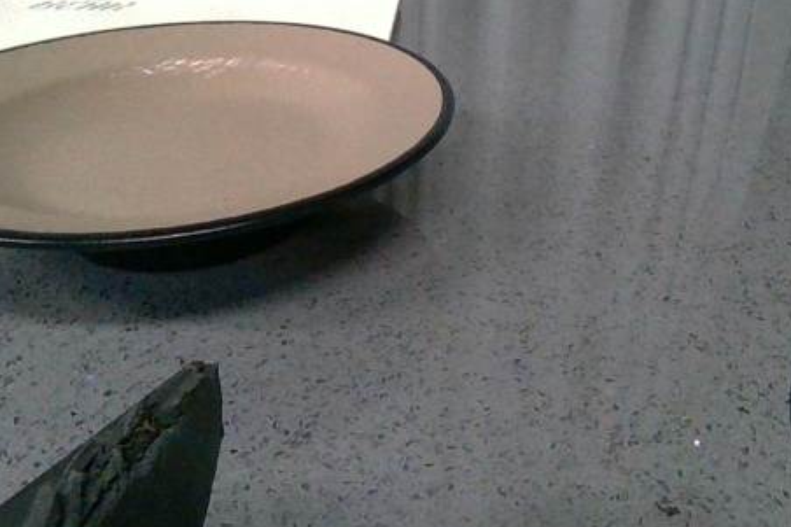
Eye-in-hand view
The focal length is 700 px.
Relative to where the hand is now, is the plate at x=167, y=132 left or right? Left
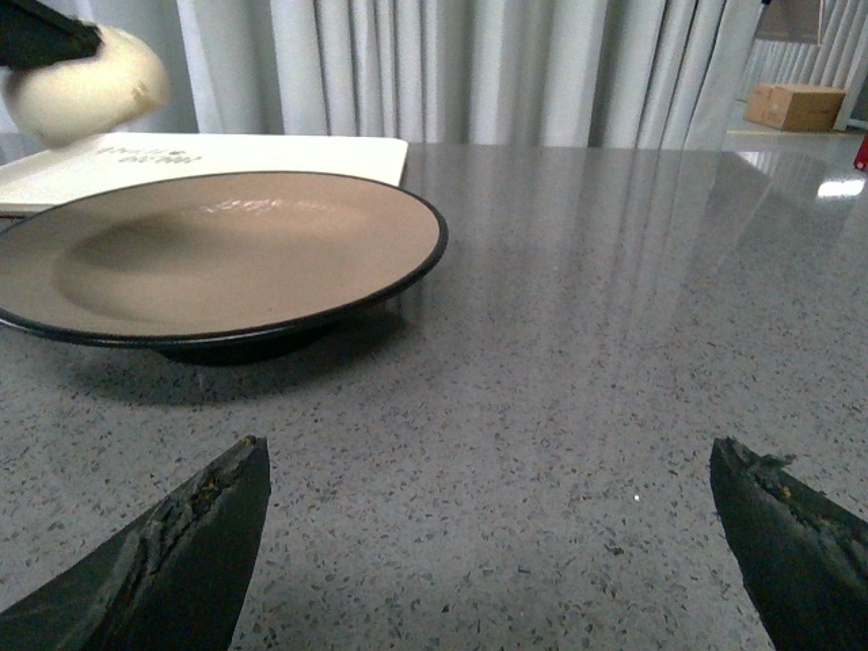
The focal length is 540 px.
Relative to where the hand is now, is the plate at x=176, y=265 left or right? Left
